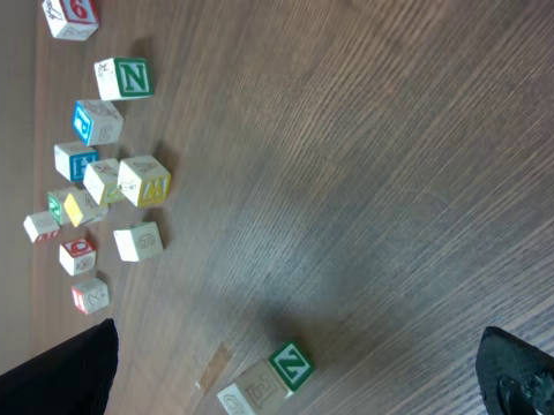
Would you need to add to the top cube at pixel (122,73)'s x-coordinate to reach the centre's x? yes
Holding the gripper still, which way must the top cube at pixel (122,73) be shifted, right or left as the camera sees it, to end up at the gripper? right
If detections are sorted by top-left-origin y in descending order, which comes first, the yellow-faced cube at pixel (143,180) or the top cube at pixel (122,73)? the yellow-faced cube
